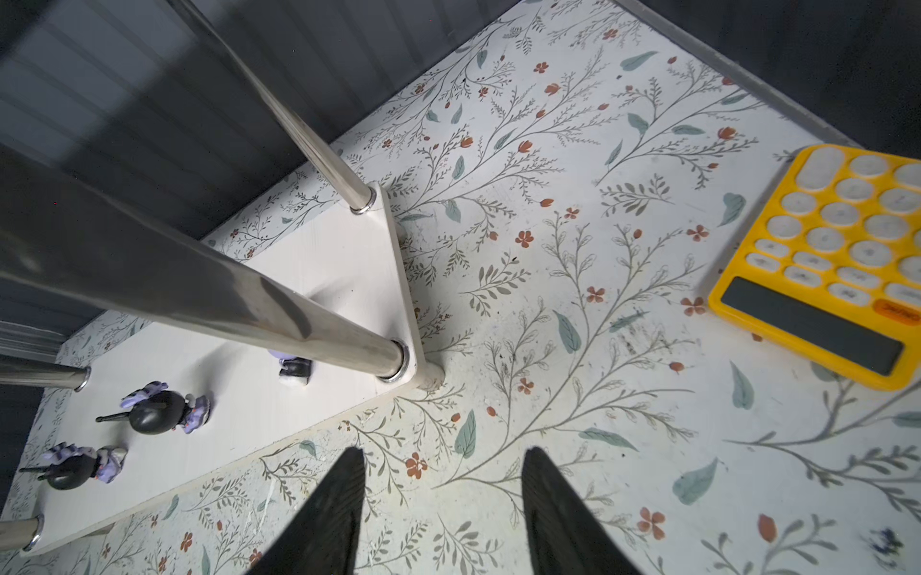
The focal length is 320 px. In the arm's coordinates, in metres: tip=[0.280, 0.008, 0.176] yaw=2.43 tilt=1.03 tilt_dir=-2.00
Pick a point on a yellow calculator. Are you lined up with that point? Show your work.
Yellow calculator: at (820, 280)
Going straight down, the gripper lands at: (540, 464)
Error right in the picture: about 0.177 m
Error up in the picture: about 0.086 m
Picture right, in the arm's axes = (cos(yaw), sin(yaw)) = (cos(2.43), sin(2.43)) = (-0.757, 0.653)
Picture up, in the arm's axes = (-sin(yaw), cos(yaw)) = (-0.653, -0.757)
Move = error right * picture right + error up * picture up = 0.177 * (-0.757, 0.653) + 0.086 * (-0.653, -0.757) = (-0.190, 0.050) m
Goal = tip + move = (0.280, 0.008) + (-0.190, 0.050) = (0.090, 0.058) m
Distance to move = sqrt((-0.190)^2 + 0.050^2) = 0.196 m
Lined up (within 0.02 m)? 0.196 >= 0.02, so no
